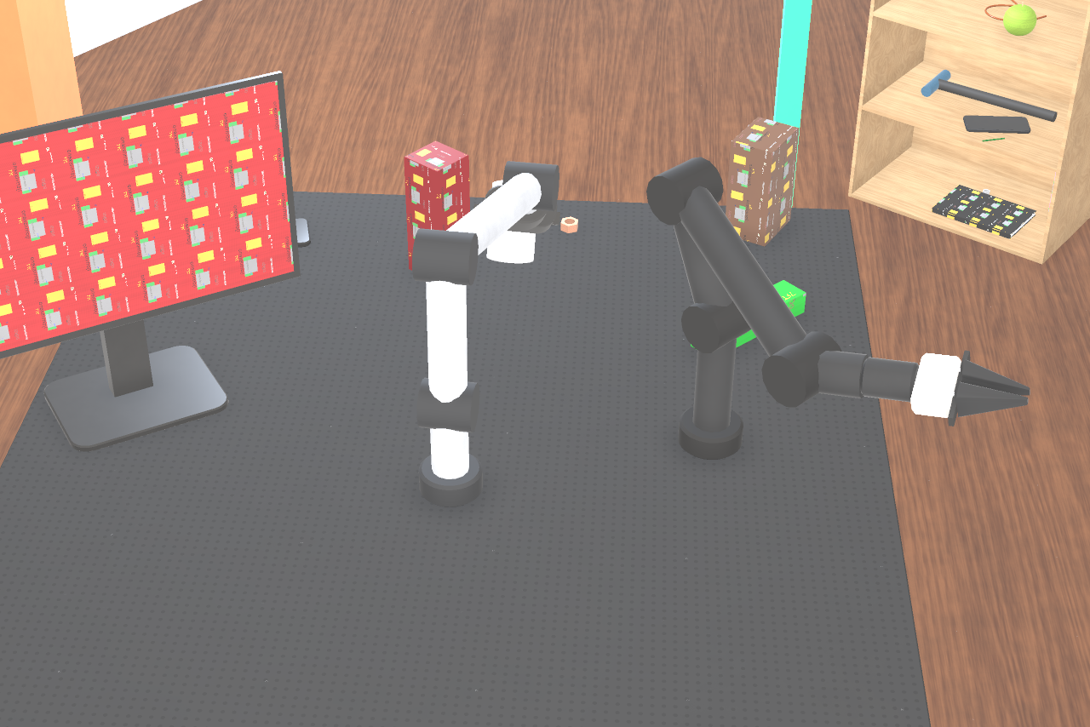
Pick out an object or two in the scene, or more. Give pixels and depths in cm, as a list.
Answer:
- box [761, 180]: 274.7 cm
- nut [569, 225]: 283.2 cm

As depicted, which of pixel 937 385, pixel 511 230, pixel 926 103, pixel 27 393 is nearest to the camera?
pixel 937 385

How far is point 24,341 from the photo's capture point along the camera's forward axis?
7.657ft

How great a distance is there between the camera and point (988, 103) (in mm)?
4245

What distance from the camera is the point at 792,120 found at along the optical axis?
155.62 inches

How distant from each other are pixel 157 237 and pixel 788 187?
39.72 inches

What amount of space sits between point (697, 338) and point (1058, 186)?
201.9 centimetres

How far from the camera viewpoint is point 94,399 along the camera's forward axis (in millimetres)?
2456

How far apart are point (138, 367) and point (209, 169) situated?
0.306 meters

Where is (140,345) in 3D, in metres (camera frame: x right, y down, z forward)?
(-0.547, -0.025, 2.437)

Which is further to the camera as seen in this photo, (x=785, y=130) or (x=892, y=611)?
(x=785, y=130)

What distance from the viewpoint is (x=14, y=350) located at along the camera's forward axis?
2333mm

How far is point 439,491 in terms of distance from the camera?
2.271m

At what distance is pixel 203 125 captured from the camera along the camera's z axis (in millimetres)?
2299

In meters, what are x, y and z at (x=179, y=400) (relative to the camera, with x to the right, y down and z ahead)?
(-0.499, 0.051, 2.455)

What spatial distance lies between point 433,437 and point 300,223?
0.712 m

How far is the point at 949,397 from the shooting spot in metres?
1.964

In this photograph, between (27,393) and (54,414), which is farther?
(27,393)
